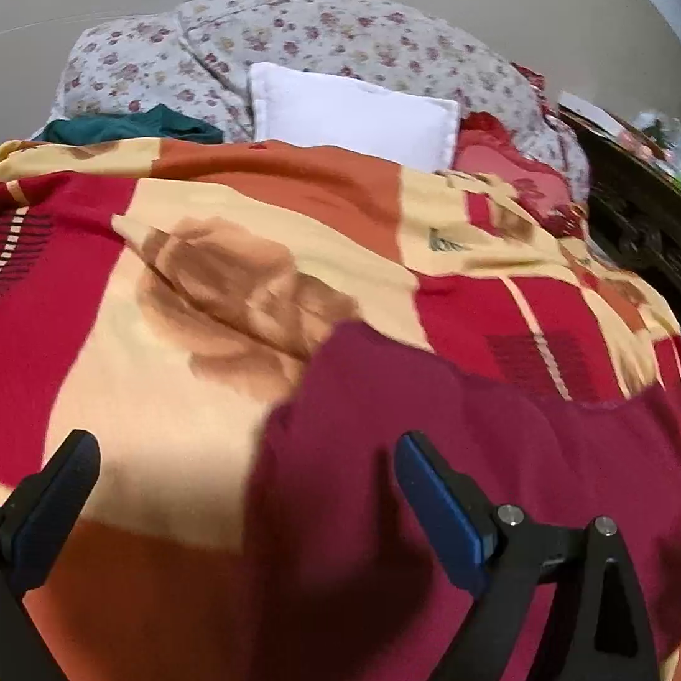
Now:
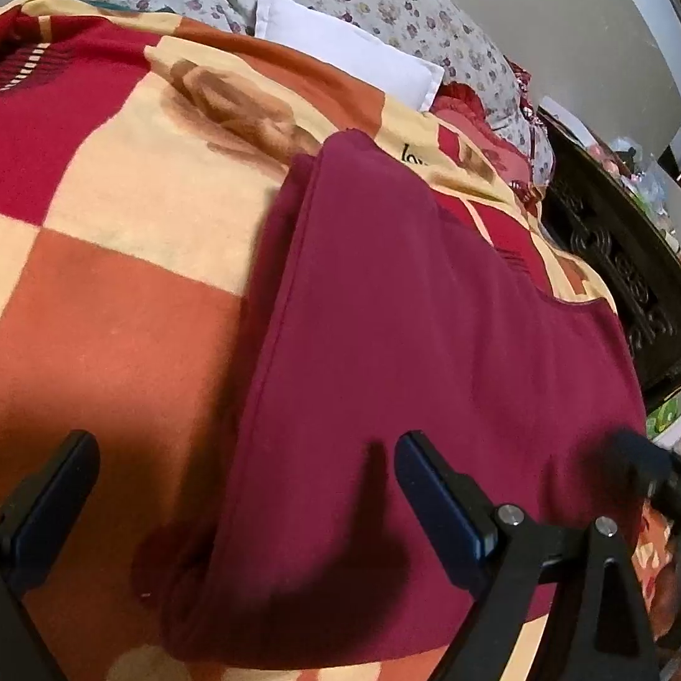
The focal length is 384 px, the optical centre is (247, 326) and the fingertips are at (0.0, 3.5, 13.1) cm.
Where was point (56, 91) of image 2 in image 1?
[33, 295]
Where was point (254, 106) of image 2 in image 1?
[242, 271]
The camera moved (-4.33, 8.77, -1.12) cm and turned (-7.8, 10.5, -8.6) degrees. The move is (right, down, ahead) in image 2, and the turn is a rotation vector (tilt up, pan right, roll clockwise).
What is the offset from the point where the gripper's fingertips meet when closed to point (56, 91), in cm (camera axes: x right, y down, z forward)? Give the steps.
In image 1: (33, 295)
Lens distortion: too large to triangulate
Depth by eye: about 20.0 cm
Right of the camera: about -12.9 cm
Down from the camera: about -15.9 cm
From the fingertips = (right, down, depth) - fingertips = (-12.9, -15.9, 20.0) - (0.0, 3.5, 13.1) = (-12.9, -19.4, 6.9) cm
Is that point where the fingertips would close? no
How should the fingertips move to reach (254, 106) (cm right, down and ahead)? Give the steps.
In image 1: (242, 271)
Lens distortion: too large to triangulate
Depth by eye: about 24.1 cm
Right of the camera: about 0.5 cm
Down from the camera: about -15.7 cm
From the fingertips = (right, down, depth) - fingertips = (0.5, -15.7, 24.1) - (0.0, 3.5, 13.1) = (0.5, -19.2, 11.0) cm
Is that point where the fingertips would close? no
